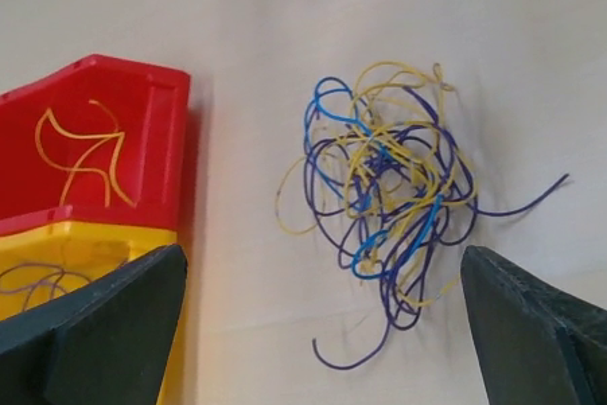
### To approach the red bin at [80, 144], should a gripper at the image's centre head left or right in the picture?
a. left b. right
a.

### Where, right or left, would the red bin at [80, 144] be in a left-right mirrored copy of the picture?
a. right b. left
a.

